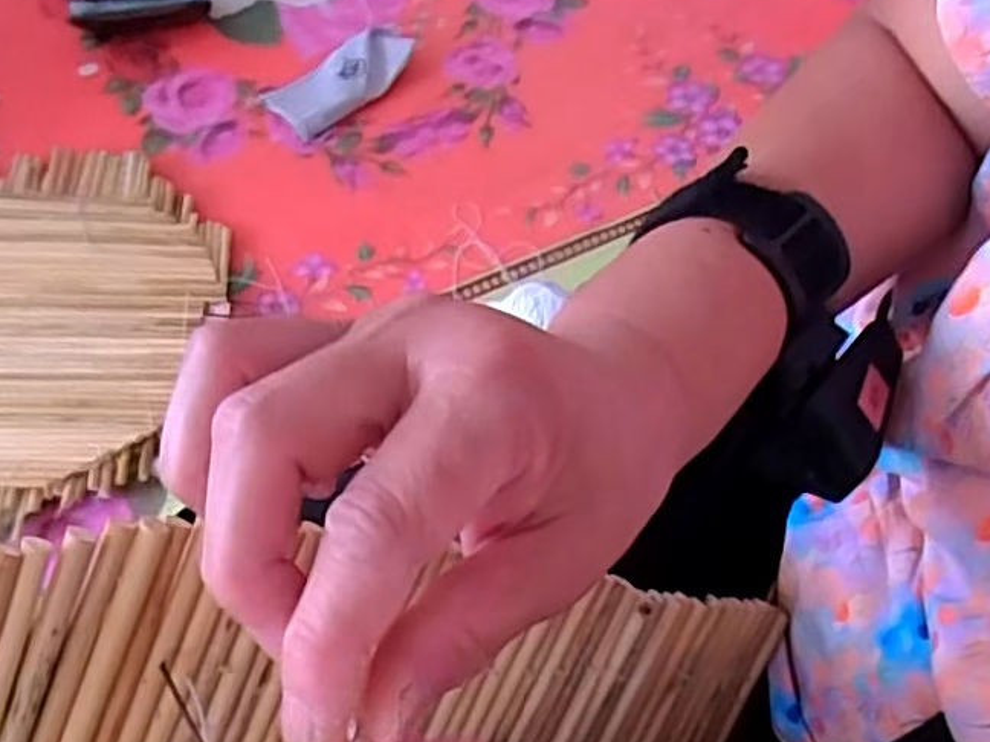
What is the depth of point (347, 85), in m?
1.028
